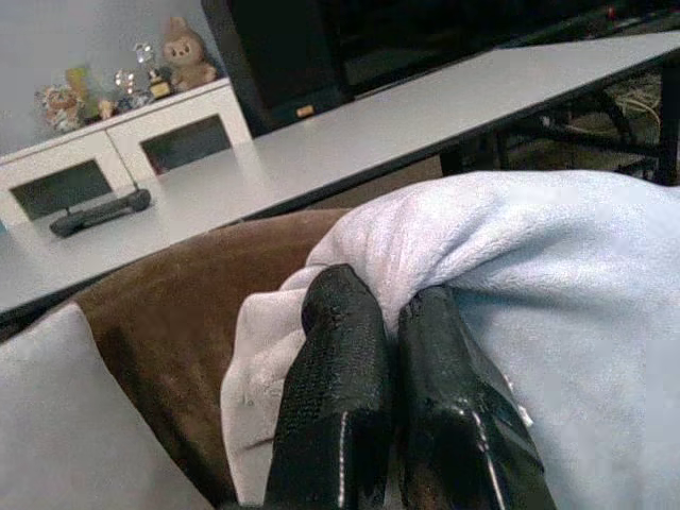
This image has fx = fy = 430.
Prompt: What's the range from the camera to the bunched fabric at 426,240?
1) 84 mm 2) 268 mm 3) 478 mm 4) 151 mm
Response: 1) 84 mm

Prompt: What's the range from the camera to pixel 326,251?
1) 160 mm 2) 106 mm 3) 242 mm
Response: 2) 106 mm

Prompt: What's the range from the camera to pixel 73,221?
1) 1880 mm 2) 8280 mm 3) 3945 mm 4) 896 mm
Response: 4) 896 mm

